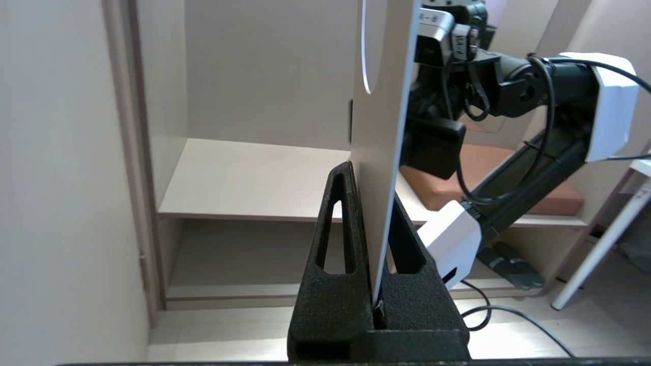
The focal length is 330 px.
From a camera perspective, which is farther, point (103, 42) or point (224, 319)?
point (224, 319)

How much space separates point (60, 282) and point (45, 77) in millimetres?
261

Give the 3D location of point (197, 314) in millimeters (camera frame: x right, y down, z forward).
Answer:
(-423, 419, 1081)

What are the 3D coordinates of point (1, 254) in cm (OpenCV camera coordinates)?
(-32.2, 6.7, 32.5)

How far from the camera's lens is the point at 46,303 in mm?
395

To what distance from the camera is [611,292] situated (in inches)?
56.30

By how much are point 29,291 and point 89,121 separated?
10.50 inches

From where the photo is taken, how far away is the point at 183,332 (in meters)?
1.021

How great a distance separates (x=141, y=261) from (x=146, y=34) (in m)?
0.516

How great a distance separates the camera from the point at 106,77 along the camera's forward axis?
22.49 inches

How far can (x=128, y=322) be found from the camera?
71.3cm

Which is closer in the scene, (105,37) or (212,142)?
(105,37)

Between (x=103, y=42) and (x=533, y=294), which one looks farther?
(x=533, y=294)

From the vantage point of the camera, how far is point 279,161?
51.05 inches

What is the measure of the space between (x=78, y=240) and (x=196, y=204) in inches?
19.15

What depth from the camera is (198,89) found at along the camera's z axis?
1.203 m

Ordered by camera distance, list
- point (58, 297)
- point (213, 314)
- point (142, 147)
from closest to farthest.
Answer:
point (58, 297), point (142, 147), point (213, 314)

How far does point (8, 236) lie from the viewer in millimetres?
335

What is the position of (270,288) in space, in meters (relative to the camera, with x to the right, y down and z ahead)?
(-0.204, 0.372, 1.210)

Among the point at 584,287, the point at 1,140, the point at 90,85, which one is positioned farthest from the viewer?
the point at 584,287

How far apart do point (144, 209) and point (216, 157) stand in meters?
0.454

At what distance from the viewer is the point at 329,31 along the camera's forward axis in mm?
1161

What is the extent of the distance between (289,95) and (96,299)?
0.938m
